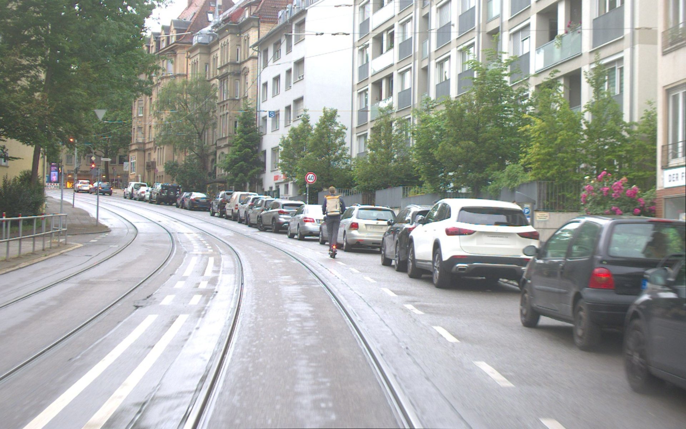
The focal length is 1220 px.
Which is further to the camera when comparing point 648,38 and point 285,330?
point 648,38

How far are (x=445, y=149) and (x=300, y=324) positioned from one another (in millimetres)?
28212

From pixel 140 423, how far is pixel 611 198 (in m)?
23.7

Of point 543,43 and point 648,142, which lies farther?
point 543,43

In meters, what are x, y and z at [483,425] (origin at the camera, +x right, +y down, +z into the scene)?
(0.96, 1.43, 8.18)

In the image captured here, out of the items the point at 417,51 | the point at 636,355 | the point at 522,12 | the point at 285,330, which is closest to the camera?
the point at 636,355

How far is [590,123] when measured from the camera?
36.4m

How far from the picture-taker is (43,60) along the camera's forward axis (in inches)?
2215

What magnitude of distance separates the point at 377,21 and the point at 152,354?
6748 cm

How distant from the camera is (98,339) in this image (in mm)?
12748

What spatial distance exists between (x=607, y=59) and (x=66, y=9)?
25.2 metres

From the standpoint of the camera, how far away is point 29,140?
64.4m

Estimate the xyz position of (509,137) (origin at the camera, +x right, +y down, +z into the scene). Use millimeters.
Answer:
(5782, -2484, 41991)

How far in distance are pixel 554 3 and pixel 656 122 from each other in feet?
36.4

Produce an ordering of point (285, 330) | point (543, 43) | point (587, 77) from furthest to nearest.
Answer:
point (543, 43) → point (587, 77) → point (285, 330)

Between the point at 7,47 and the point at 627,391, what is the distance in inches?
1782

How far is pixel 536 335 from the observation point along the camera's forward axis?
46.4 ft

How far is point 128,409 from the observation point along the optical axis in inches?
345

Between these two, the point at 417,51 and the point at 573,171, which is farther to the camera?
the point at 417,51

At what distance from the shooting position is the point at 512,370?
1107 centimetres

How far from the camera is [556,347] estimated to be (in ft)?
42.7

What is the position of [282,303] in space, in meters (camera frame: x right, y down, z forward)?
(-0.82, 1.32, 17.39)

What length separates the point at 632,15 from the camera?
127 ft
